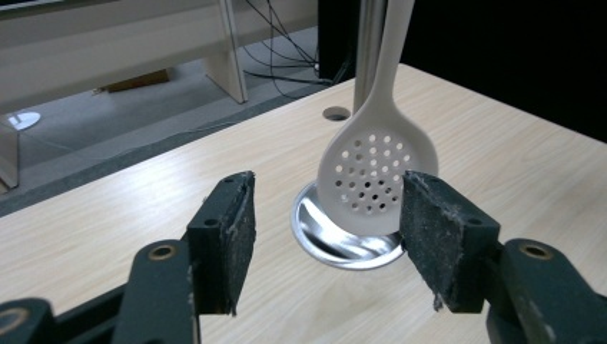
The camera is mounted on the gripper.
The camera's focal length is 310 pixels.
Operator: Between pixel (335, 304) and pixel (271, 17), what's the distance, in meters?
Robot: About 1.630 m, straight-line.
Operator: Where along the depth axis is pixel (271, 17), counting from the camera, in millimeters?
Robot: It's 1618 mm away.
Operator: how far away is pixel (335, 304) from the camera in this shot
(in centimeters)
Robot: 29.6 cm, roughly.
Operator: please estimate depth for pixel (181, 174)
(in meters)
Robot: Maybe 0.446 m.
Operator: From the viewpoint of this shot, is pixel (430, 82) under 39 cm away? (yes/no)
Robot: no
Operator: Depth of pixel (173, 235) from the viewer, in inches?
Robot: About 14.3 in.
